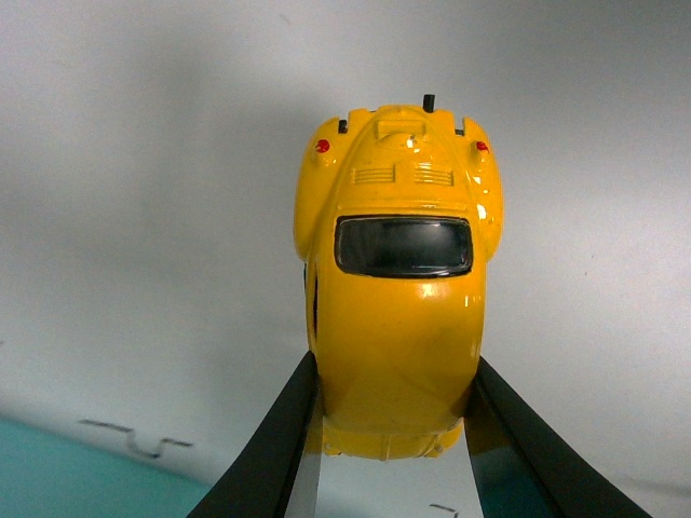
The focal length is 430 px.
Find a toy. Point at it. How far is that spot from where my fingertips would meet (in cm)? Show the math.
Where the fingertips would meet: pixel (383, 356), depth ≈ 10.2 cm
Toy: pixel (400, 204), depth ≈ 8.2 cm
Forward = object depth - fingertip depth = 8.2 - 10.2 = -2.0 cm
Right of the fingertips ≈ 0.2 cm
Down from the fingertips ≈ -3.3 cm
Total distance = √(forward² + right² + down²) = √((-2.0)² + 0.2² + (-3.3)²) = 3.9 cm
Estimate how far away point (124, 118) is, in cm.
21.3
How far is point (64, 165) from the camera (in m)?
0.23
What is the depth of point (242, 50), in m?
0.20
